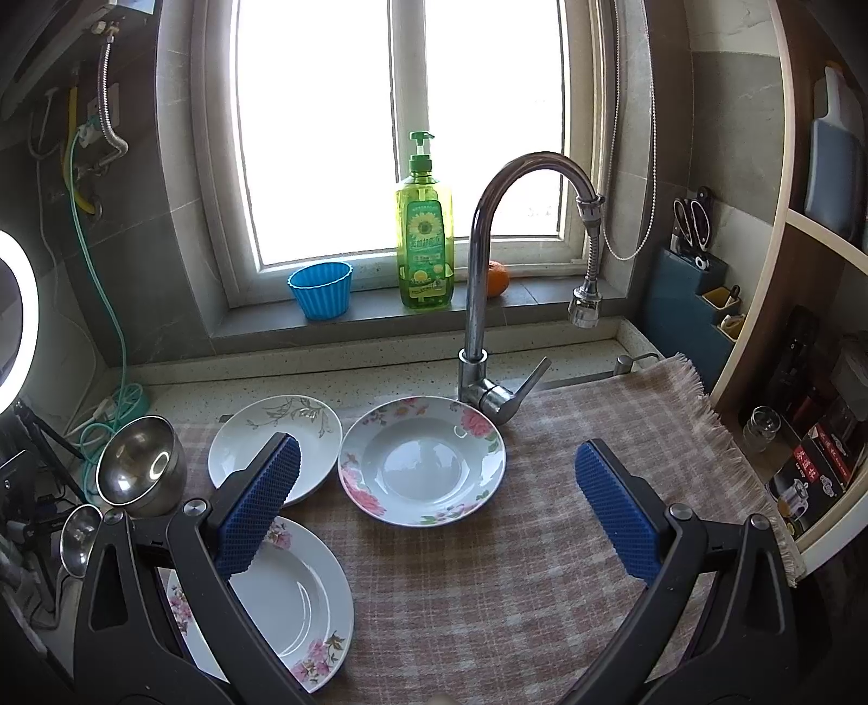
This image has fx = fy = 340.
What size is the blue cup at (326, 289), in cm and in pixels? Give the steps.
Actual size ≈ 9.2 cm
Edge pixels: (295, 298), (350, 284)
Apparent size = √((350 - 295)² + (298 - 284)²) = 57 px
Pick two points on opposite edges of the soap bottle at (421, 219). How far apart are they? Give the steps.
Actual size ≈ 8.4 cm
Edge pixels: (396, 220), (452, 219)
Apparent size = √((452 - 396)² + (220 - 219)²) = 56 px
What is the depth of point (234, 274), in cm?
56.3
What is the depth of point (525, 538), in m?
0.28
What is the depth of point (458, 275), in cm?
62.7
